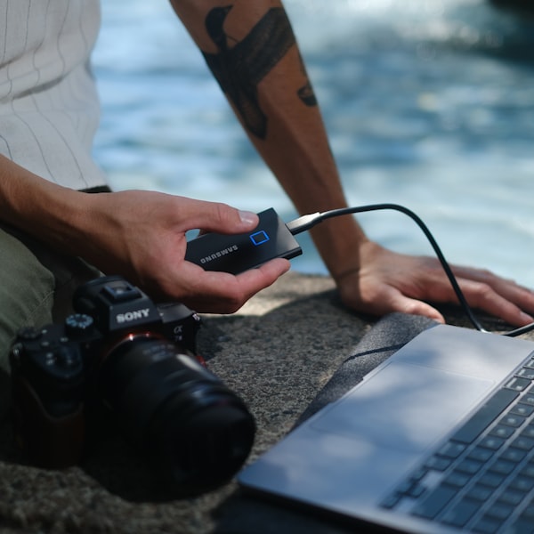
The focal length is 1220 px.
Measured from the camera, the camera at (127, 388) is 0.88 m away.
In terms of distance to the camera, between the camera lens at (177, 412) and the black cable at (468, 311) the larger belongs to the black cable.
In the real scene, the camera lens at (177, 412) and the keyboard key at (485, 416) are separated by 0.23 m, point to point.
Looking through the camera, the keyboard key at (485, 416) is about 0.92 m away.
